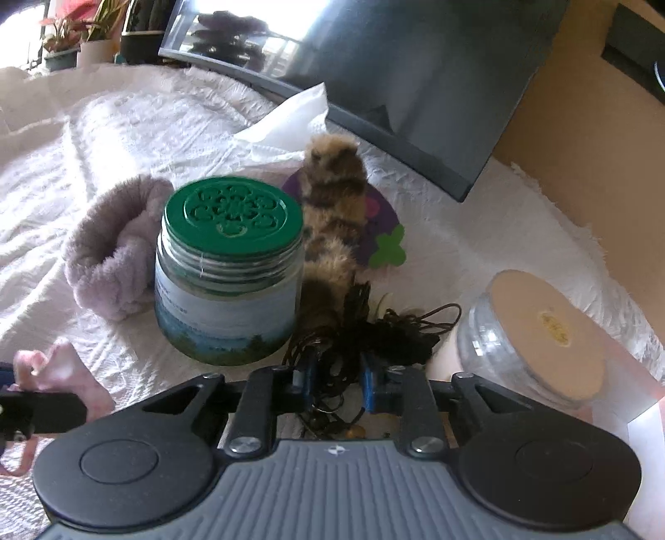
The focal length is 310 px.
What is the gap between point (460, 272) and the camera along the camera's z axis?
0.26 metres

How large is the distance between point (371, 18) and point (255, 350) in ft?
0.96

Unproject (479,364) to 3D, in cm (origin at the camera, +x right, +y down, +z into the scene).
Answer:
(5.4, 3.4, 10.4)

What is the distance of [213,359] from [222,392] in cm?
7.5

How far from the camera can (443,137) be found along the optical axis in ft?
0.69

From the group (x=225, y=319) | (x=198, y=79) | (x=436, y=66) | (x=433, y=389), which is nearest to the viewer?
(x=433, y=389)

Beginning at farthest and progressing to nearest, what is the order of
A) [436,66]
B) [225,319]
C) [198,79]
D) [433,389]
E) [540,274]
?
[198,79]
[540,274]
[436,66]
[225,319]
[433,389]

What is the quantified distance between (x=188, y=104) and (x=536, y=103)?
0.43 m

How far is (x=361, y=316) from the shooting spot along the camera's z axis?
18.1 cm

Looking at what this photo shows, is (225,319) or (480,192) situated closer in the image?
(225,319)

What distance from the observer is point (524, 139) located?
0.27 metres

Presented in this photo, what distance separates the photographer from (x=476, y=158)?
0.644 ft

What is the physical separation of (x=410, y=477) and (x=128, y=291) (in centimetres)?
16.3

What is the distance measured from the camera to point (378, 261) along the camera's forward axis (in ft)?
0.76

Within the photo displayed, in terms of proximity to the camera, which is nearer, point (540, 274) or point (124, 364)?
point (124, 364)

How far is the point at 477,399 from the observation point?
69 millimetres

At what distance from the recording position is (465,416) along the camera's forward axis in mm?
67

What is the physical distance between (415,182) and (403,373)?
25.8cm

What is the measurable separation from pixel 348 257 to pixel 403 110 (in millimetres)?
140

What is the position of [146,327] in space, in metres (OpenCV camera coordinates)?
(-0.113, 0.031, 0.155)

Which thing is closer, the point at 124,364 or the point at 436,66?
the point at 124,364

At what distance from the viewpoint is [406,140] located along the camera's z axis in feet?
0.76

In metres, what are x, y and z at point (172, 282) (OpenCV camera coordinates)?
(-0.075, 0.003, 0.127)
